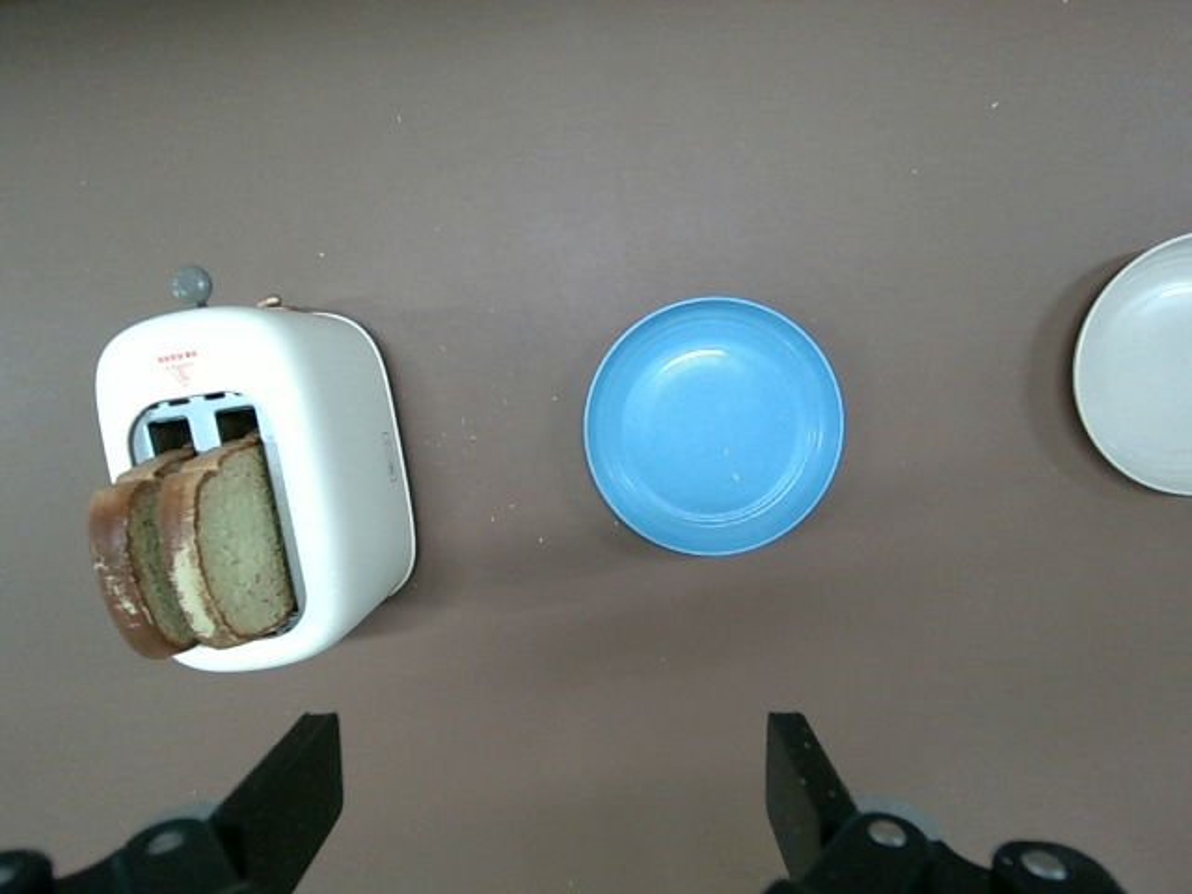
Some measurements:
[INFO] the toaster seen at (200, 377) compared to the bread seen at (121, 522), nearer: the bread
